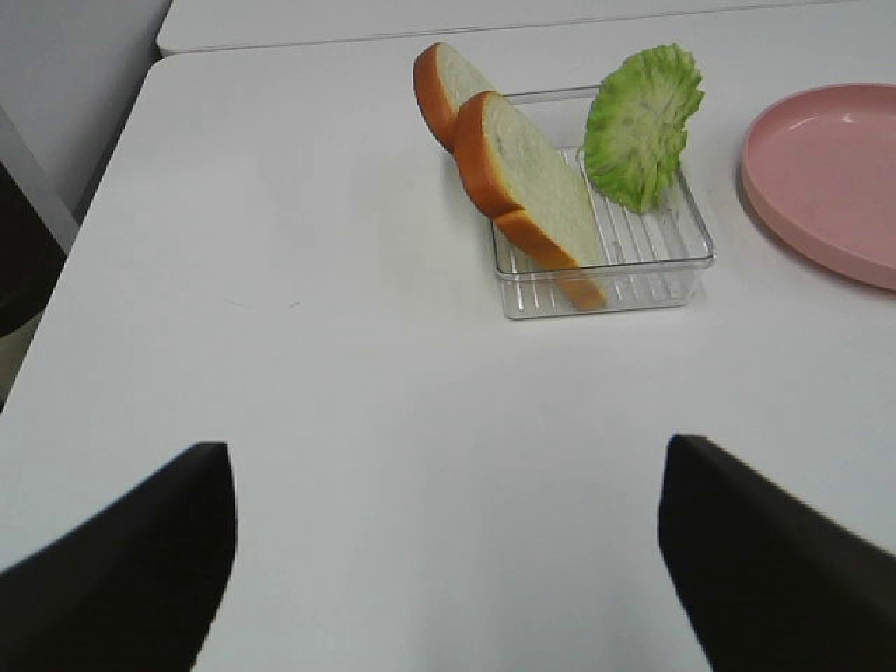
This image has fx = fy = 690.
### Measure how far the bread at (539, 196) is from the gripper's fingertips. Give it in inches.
12.9

